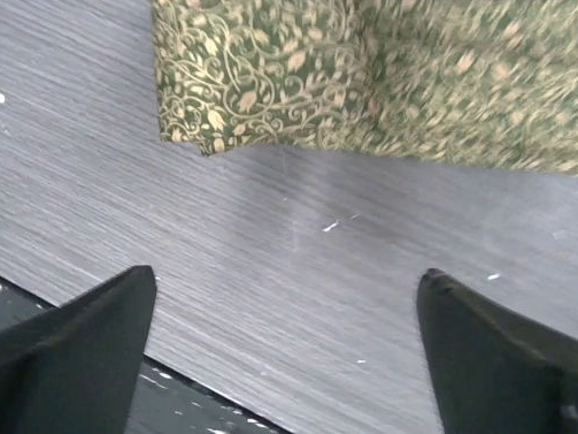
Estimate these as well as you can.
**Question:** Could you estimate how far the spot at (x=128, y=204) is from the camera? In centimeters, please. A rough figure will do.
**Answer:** Roughly 26 cm from the viewpoint.

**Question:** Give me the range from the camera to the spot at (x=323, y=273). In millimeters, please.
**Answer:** 245 mm.

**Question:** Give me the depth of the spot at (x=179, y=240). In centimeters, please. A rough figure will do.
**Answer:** Roughly 26 cm.

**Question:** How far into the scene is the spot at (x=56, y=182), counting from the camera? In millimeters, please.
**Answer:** I'd estimate 266 mm.

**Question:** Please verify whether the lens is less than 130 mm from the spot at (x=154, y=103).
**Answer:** No

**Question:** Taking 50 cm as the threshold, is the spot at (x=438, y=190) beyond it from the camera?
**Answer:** No

